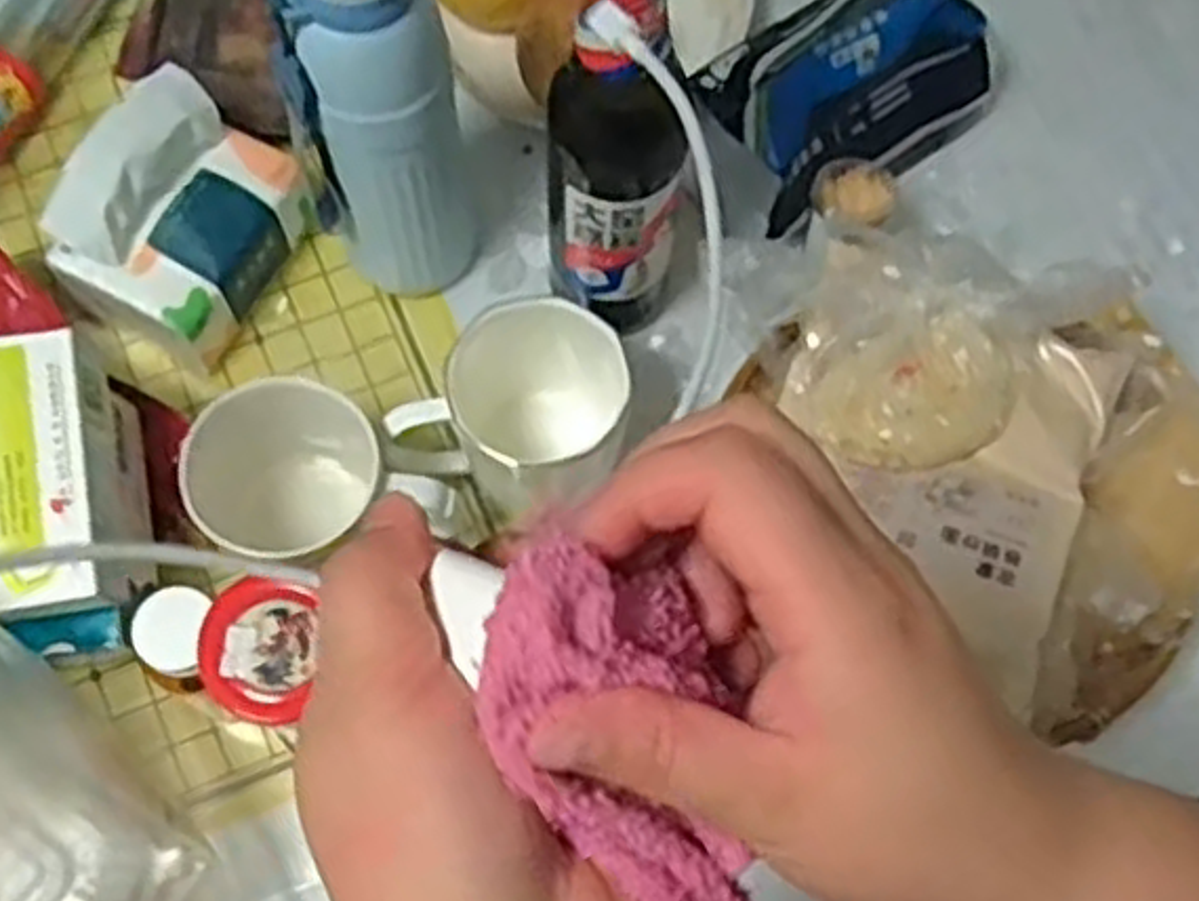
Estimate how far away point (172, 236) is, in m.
0.627
